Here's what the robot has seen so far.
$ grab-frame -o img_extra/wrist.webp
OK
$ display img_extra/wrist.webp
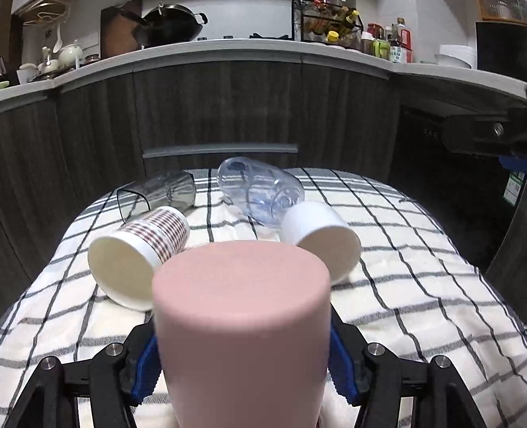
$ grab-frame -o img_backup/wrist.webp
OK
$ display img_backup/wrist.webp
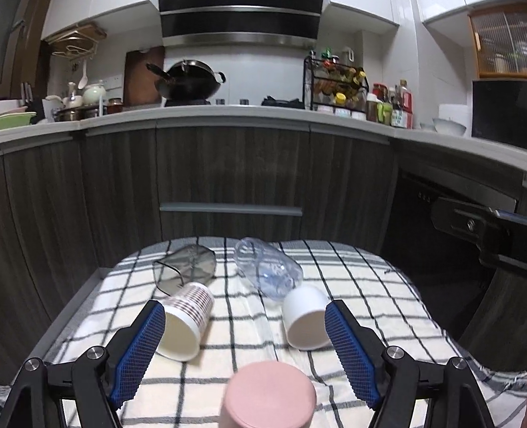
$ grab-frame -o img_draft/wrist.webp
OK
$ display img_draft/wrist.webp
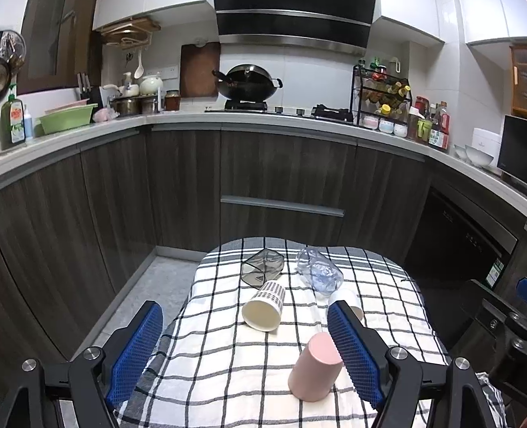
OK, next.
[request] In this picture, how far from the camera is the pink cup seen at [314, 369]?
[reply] 271 millimetres
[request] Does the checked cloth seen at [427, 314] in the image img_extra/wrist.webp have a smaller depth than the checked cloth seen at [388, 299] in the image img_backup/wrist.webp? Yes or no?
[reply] yes
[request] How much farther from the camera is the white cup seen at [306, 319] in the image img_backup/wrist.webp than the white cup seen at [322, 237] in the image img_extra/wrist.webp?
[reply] 67 millimetres
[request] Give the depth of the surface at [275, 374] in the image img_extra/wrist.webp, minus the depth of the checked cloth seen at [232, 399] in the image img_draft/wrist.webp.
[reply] -230 millimetres
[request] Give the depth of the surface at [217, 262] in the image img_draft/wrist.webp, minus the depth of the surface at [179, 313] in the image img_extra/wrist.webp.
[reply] 555 millimetres
